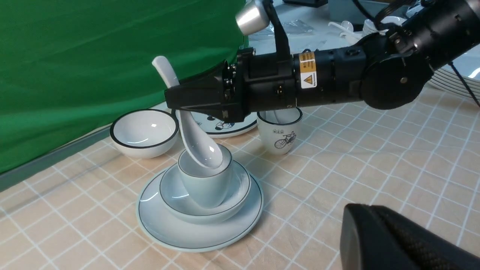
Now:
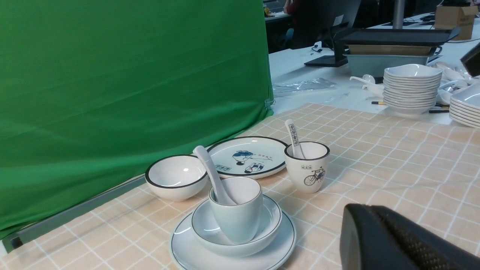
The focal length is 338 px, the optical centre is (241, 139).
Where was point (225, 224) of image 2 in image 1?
[194, 193]
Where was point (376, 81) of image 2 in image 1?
[354, 29]
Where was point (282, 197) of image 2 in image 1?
[252, 159]
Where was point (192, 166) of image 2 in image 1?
[160, 122]
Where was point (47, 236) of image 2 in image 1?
[6, 193]
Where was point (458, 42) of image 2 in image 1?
out of view
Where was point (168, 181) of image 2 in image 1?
[135, 138]
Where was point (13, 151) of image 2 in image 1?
out of view
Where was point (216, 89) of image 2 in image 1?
[188, 34]
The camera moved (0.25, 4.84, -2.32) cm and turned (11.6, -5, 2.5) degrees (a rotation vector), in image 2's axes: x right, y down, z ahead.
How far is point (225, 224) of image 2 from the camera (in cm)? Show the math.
In image 1: (194, 193)
Lens distortion: small
Without the rotation = (194, 193) rotated by (-11.6, 5, -2.5) degrees = (226, 267)
Parallax in y = 267 - 224 = 43 px
Pixels from centre = 267 - 139 = 128 px
Depth = (focal length · move down - pixels from centre · move ahead) / parallax = (338 · 4.84 - 128 · (-2.32)) / 43 = (1635.92 - (-296.96)) / 43 = 1932.88 / 43 = 45.0 cm
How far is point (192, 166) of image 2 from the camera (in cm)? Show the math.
In image 1: (160, 122)
Lens distortion: small
Without the rotation = (160, 122) rotated by (-11.6, 5, -2.5) degrees = (191, 193)
Parallax in y = 193 - 166 = 27 px
Pixels from centre = 193 - 139 = 54 px
Depth = (focal length · move down - pixels from centre · move ahead) / parallax = (338 · 4.84 - 54 · (-2.32)) / 27 = (1635.92 - (-125.28)) / 27 = 1761.2 / 27 = 65.2 cm
